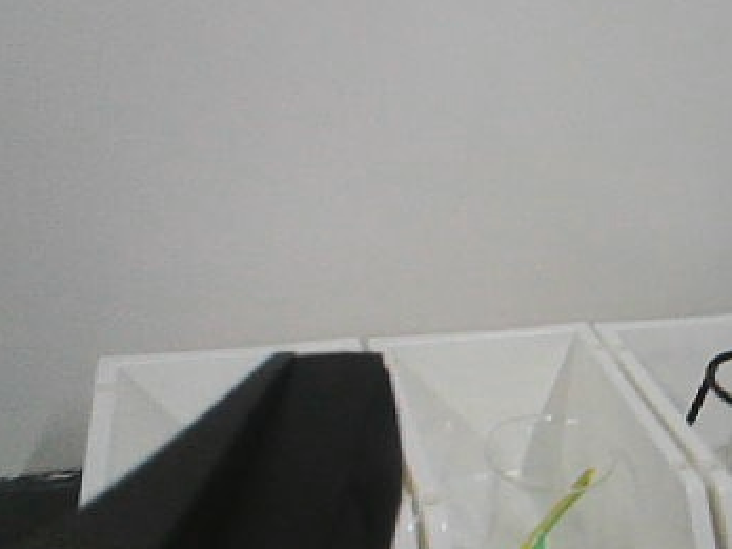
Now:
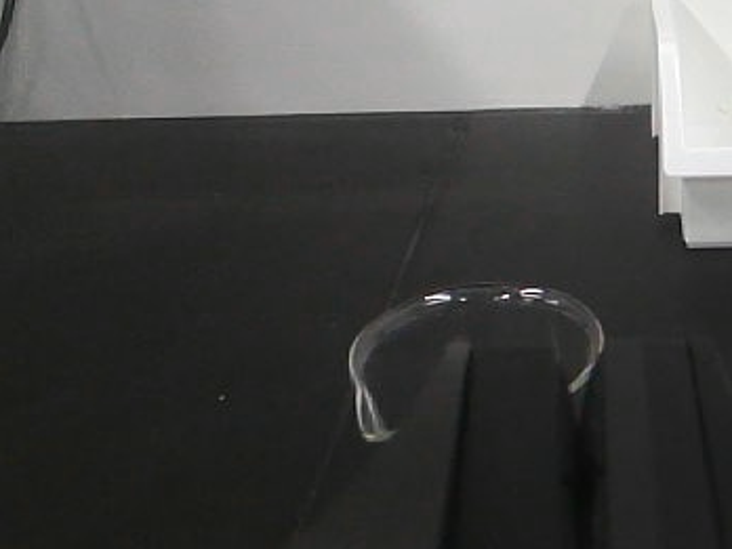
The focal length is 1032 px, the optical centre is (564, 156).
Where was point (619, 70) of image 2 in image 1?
[68, 436]
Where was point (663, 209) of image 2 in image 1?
out of view
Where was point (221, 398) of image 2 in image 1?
out of view
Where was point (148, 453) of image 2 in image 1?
out of view
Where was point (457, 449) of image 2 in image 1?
on the gripper
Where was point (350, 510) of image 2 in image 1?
on the gripper
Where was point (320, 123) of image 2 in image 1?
out of view
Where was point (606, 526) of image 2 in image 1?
on the gripper
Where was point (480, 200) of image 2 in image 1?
out of view
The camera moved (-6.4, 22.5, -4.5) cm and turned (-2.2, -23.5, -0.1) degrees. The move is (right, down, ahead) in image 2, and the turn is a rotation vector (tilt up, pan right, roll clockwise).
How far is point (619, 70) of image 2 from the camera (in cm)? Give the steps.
Same point in image 1: (68, 436)
Lens distortion: too large to triangulate
Depth ≈ 82.1 cm
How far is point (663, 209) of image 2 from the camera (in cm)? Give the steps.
Same point in image 1: out of view, so can't triangulate
Depth ≈ 61.1 cm
